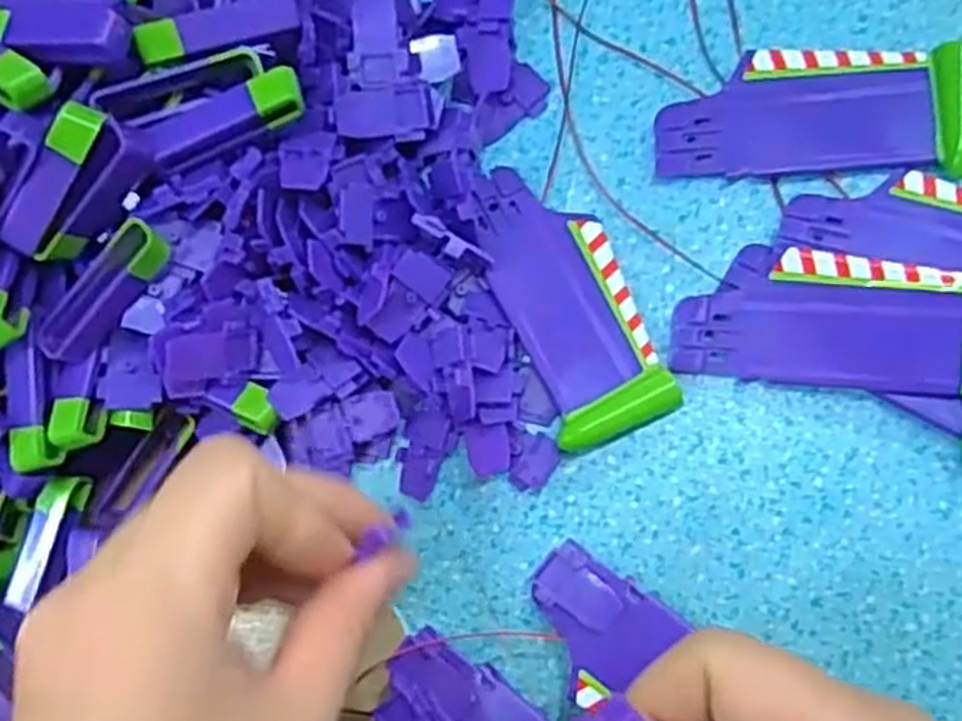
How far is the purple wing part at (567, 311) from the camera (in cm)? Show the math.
Endpoints: (502, 168), (619, 439)
Actual size ≈ 8.9 cm
Apparent size = √((619 − 502)² + (439 − 168)²) = 295 px
Focal length ≈ 930 px
Depth = focal length × actual size ÷ apparent size = 930 × 8.9 ÷ 295 = 28.1 cm
